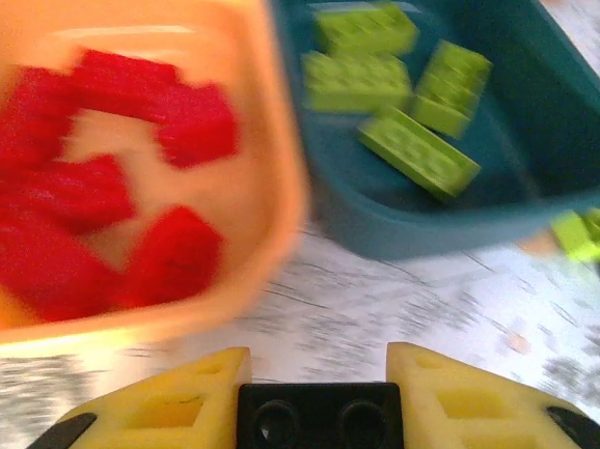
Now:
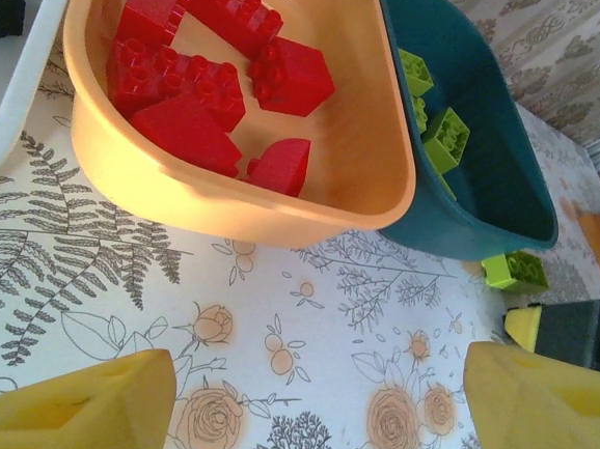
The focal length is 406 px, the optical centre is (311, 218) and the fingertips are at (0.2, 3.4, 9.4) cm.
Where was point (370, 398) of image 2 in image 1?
out of view
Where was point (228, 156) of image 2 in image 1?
[86, 269]
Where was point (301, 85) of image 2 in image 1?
[194, 133]
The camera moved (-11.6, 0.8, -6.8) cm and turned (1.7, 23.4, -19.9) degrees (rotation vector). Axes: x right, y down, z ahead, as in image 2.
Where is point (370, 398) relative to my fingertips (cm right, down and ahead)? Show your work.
In image 1: out of view, so can't triangulate
Depth by eye: about 21.9 cm
Right of the camera = (x - centre x) * depth / focal length = (370 - 311) * 21.9 / 406 = 3.2 cm
Down from the camera = (y - centre y) * depth / focal length = (398 - 218) * 21.9 / 406 = 9.7 cm
From the fingertips = (right, down, depth) - fingertips = (3.2, 9.7, 21.9) - (0.2, 3.4, 9.4) = (3.0, 6.3, 12.5) cm
Is that point where the fingertips would close? no
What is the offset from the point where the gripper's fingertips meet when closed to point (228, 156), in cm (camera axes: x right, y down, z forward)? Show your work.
In image 1: (86, 269)
Lens distortion: small
Without the rotation = (86, 269) rotated by (-1.7, -23.4, 19.9) degrees = (-223, 154)
Shift in x = -223 - 228 = -451 px
Pixels from centre = -223 - 311 = -534 px
Depth = (focal length * move right - pixels from centre * move ahead) / shift = (406 * (-11.6) - (-534) * (-6.8)) / (-451) = (-4709.6 - 3631.2) / (-451) = -8340.8 / (-451) = 18.5 cm
Right of the camera = (x - centre x) * depth / focal length = (228 - 311) * 18.5 / 406 = -3.8 cm
Down from the camera = (y - centre y) * depth / focal length = (156 - 218) * 18.5 / 406 = -2.8 cm
From the fingertips = (right, down, depth) - fingertips = (-3.8, -2.8, 18.5) - (0.2, 3.4, 9.4) = (-4.0, -6.2, 9.1) cm
Is that point where the fingertips would close? no
